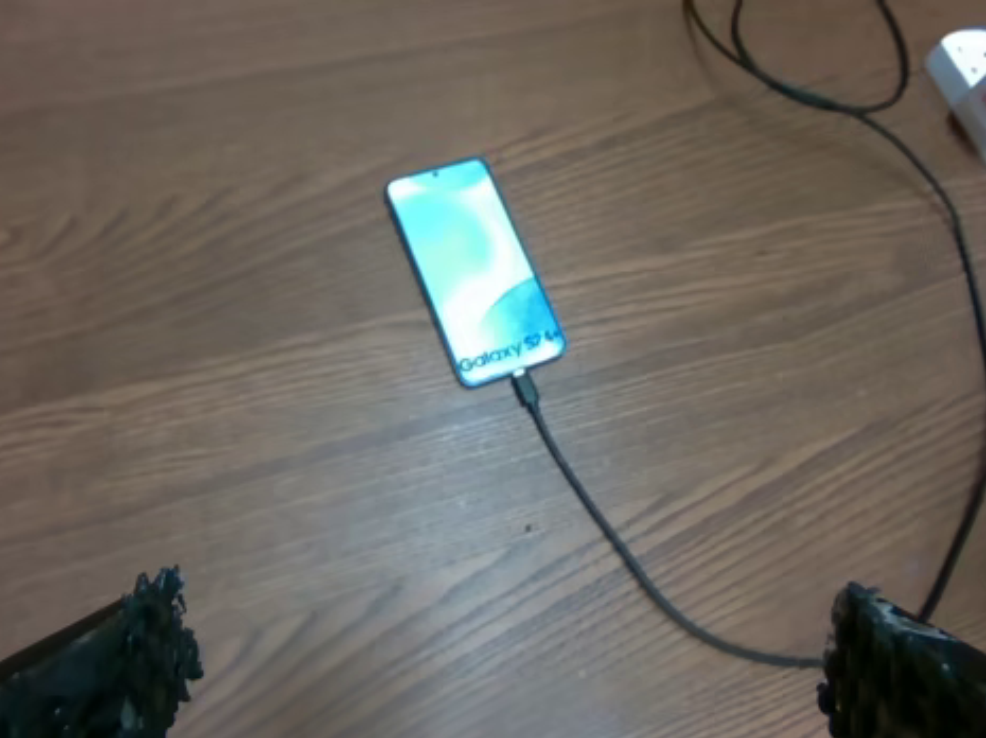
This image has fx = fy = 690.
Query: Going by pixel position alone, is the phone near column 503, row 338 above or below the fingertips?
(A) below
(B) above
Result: (B) above
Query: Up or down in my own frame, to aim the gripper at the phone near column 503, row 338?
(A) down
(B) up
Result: (A) down
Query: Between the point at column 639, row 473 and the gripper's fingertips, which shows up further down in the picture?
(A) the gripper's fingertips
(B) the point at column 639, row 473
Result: (A) the gripper's fingertips
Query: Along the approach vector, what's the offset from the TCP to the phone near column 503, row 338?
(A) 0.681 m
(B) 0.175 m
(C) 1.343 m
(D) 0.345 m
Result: (D) 0.345 m
